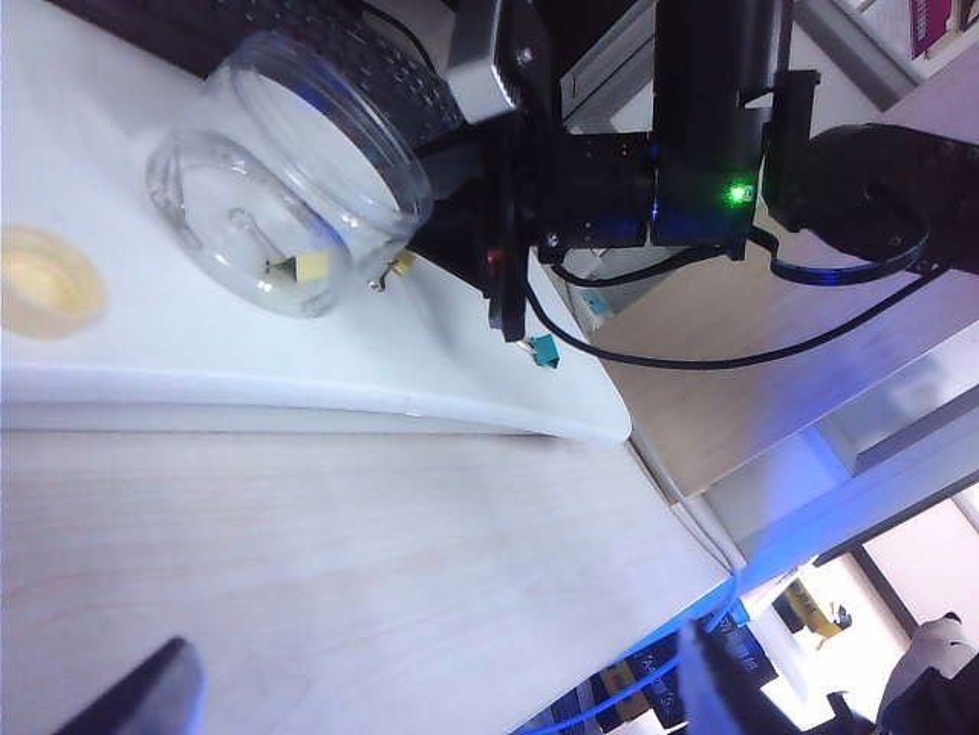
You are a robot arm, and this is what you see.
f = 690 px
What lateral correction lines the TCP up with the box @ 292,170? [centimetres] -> 6.8 centimetres left
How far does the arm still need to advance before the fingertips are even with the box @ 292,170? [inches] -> about 7.4 inches
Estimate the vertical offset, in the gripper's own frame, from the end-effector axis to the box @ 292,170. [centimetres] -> 2.0 centimetres up
